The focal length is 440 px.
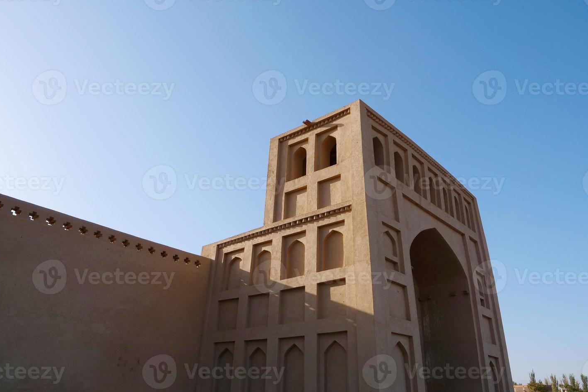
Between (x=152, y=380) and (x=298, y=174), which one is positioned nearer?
(x=152, y=380)

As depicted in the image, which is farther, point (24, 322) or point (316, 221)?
point (316, 221)

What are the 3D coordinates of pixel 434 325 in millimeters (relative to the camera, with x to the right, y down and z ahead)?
(4462, 4098, 13846)

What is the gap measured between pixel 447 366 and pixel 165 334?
8.30 m

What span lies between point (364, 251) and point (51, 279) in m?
6.64

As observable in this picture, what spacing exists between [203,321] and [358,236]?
17.7 ft

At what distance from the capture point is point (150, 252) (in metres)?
11.4

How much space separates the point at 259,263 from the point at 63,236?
492cm

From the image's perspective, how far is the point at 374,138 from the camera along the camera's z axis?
492 inches

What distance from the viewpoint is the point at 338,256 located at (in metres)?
10.4

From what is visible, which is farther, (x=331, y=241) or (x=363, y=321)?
(x=331, y=241)

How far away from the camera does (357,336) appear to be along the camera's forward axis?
9000 millimetres

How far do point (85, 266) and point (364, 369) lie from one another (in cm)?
646

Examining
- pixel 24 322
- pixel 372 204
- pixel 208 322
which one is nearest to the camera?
pixel 24 322

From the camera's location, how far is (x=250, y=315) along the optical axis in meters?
11.6

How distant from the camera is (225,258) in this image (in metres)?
13.0

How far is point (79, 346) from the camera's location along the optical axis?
9299 mm

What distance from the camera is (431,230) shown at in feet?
43.0

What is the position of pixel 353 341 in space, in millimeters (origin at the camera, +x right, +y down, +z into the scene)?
(1233, 3012, 9063)

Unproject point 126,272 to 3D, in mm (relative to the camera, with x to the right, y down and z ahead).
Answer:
(-4085, 1865, 10699)

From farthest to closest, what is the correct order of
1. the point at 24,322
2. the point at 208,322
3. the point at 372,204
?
the point at 208,322 > the point at 372,204 > the point at 24,322

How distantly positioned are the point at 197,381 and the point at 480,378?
7881 mm

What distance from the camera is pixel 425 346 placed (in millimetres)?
13912
